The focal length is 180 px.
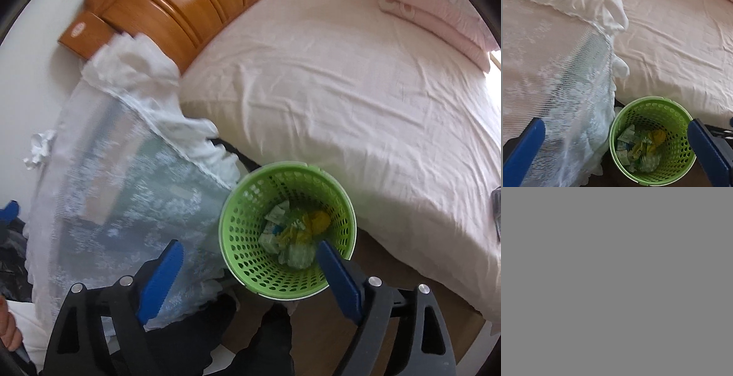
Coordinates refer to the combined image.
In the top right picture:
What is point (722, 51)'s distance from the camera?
680 millimetres

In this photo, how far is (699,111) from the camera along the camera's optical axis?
553mm

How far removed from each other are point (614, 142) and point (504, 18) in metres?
0.55

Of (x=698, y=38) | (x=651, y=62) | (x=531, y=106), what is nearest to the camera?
(x=531, y=106)

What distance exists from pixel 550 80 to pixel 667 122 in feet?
1.64

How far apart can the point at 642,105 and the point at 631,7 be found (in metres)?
0.44

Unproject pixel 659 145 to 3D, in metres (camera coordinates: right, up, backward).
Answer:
(0.155, -0.200, -0.638)

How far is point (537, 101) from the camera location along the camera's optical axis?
0.19m

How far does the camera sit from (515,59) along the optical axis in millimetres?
203

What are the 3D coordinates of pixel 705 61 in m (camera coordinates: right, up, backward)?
(0.355, 0.120, -0.639)

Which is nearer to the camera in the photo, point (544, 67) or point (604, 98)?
point (544, 67)

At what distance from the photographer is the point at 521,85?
190 millimetres

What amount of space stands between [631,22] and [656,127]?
433 millimetres

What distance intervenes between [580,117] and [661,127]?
0.49 metres

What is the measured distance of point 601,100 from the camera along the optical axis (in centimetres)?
32.8

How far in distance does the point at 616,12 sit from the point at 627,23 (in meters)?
0.03

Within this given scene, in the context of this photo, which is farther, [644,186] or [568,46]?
[644,186]

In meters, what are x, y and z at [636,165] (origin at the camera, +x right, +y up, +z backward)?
(0.068, -0.274, -0.626)

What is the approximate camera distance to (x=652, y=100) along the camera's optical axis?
0.53 metres

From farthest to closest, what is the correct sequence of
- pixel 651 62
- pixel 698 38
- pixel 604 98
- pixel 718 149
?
pixel 698 38 > pixel 651 62 > pixel 604 98 > pixel 718 149

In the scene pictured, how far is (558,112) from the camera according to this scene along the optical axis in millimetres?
202

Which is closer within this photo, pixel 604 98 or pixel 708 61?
pixel 604 98

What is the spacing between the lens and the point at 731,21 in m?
0.79
